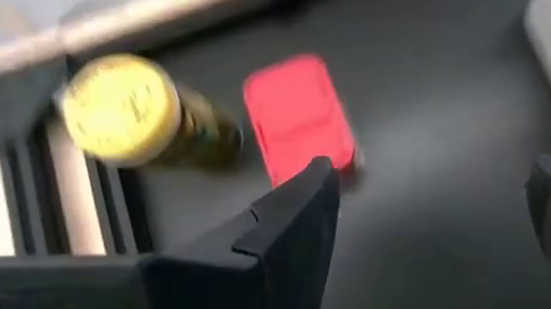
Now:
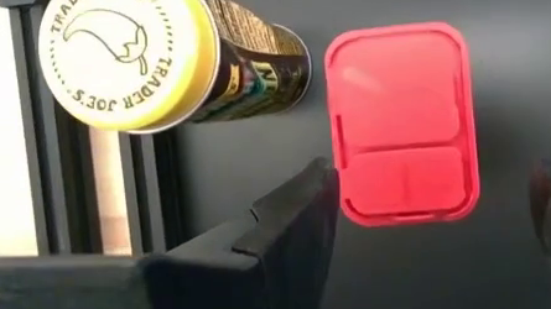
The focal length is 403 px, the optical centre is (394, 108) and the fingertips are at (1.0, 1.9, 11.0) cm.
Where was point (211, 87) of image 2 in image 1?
[177, 127]
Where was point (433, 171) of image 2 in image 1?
[321, 134]
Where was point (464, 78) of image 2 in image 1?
[326, 80]
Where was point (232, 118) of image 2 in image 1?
[192, 164]
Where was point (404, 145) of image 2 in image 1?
[299, 126]
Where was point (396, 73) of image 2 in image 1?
[285, 86]
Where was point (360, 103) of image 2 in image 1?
[269, 110]
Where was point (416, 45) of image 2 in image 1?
[294, 68]
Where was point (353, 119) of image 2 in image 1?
[265, 118]
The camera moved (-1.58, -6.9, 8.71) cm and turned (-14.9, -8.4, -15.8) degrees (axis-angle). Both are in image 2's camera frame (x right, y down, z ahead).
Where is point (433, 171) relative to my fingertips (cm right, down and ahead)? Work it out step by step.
Match in image 1: (321, 134)
Lens distortion: small
Without the rotation = (321, 134) rotated by (14.9, 8.4, 15.8) degrees = (390, 17)
Parallax in y = 17 - 171 = -154 px
Pixels from centre = 17 - 108 = -91 px
Depth = (focal length * move down - pixels from centre * move ahead) / parallax = (403 * (-6.9) - (-91) * 8.71) / (-154) = (-2780.7 - (-792.61)) / (-154) = -1988.09 / (-154) = 12.9 cm
Right of the camera = (x - centre x) * depth / focal length = (433 - 394) * 12.9 / 403 = 1.2 cm
Down from the camera = (y - centre y) * depth / focal length = (171 - 108) * 12.9 / 403 = 2.0 cm
Offset = (right, down, depth) - fingertips = (1.2, 2.0, 12.9) - (1.0, 1.9, 11.0) = (0.2, 0.1, 1.9) cm
If I closed now, would that point be between the fingertips? no
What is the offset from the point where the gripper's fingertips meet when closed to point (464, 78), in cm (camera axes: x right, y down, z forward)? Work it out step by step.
Match in image 1: (326, 80)
Lens distortion: small
Without the rotation = (326, 80) rotated by (14.9, 8.4, 15.8) degrees = (409, -38)
Parallax in y = -38 - 78 = -116 px
Pixels from centre = -38 - 108 = -146 px
Depth = (focal length * move down - pixels from centre * move ahead) / parallax = (403 * (-6.9) - (-146) * 8.71) / (-116) = (-2780.7 - (-1271.66)) / (-116) = -1509.04 / (-116) = 13.0 cm
Right of the camera = (x - centre x) * depth / focal length = (464 - 394) * 13.0 / 403 = 2.3 cm
Down from the camera = (y - centre y) * depth / focal length = (78 - 108) * 13.0 / 403 = -1.0 cm
Offset = (right, down, depth) - fingertips = (2.3, -1.0, 13.0) - (1.0, 1.9, 11.0) = (1.3, -2.9, 2.0) cm
If I closed now, would that point be between the fingertips? no
